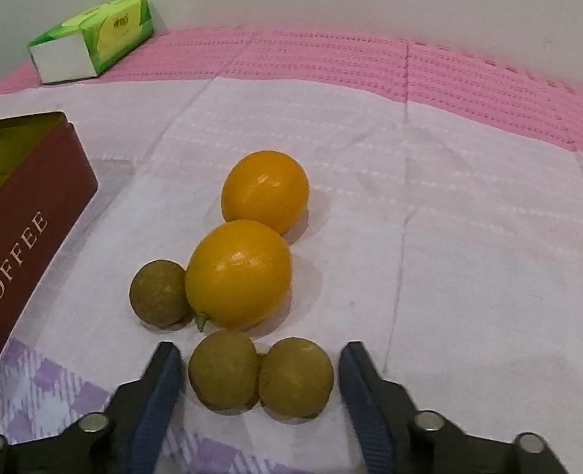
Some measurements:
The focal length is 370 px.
[request] Between the surface at (251, 29) and the surface at (87, 32), what's the distance? (Unit: inches) A rough figure will do. Just the number.
[reply] 7
[request] For this image, determine the depth of the surface at (87, 32). (Unit: inches) A rough figure will do. Just the number.
[reply] 11
[request] Work out how far the surface at (63, 72) is from the surface at (374, 318). (Unit: inches) A rough figure will do. Just the number.
[reply] 16
